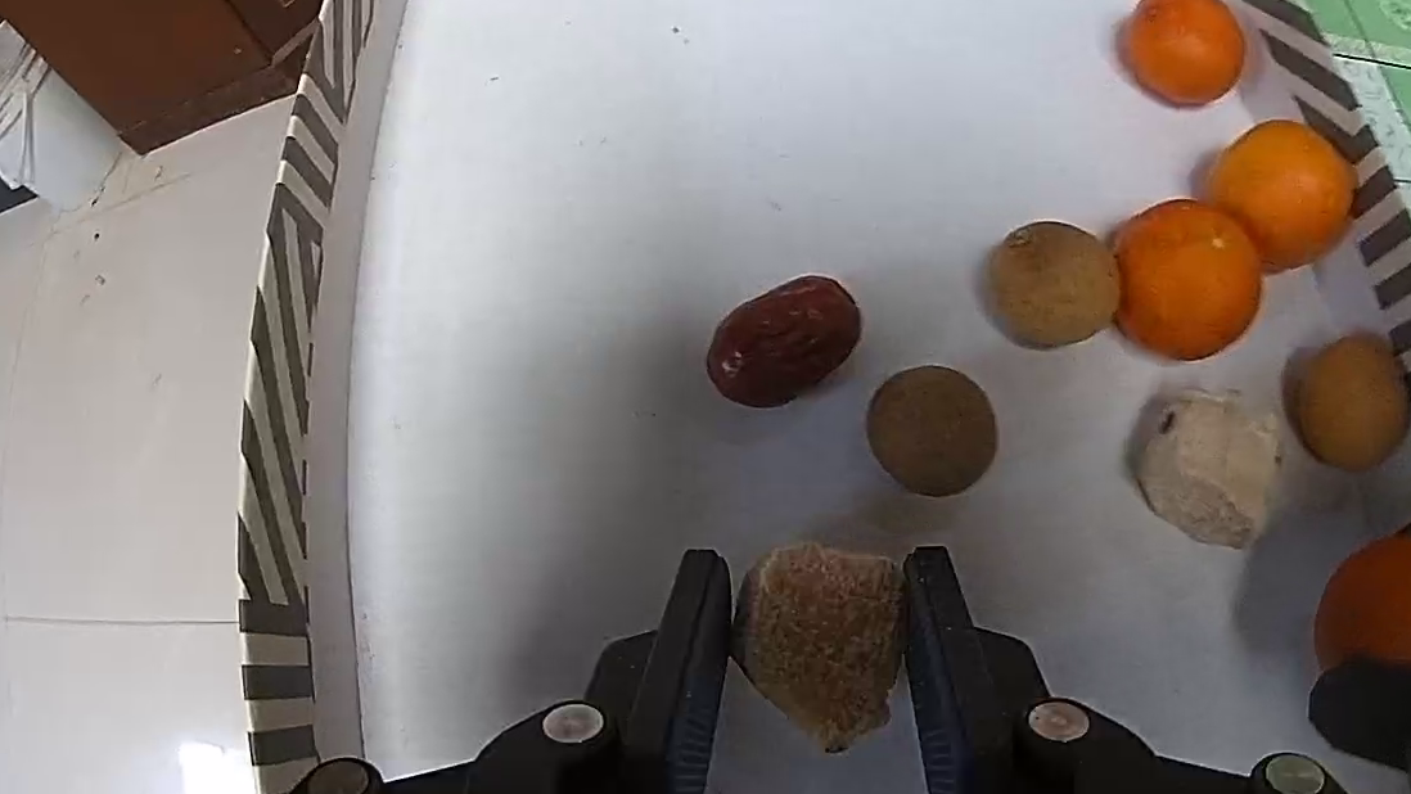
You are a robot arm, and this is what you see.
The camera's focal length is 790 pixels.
From the image, the width of the wrinkled red date is estimated at 0.019 m.
The actual length of the wrinkled red date is close to 0.029 m.
The depth at the wrinkled red date is 0.134 m.
The white tray appears at a camera distance of 0.171 m.
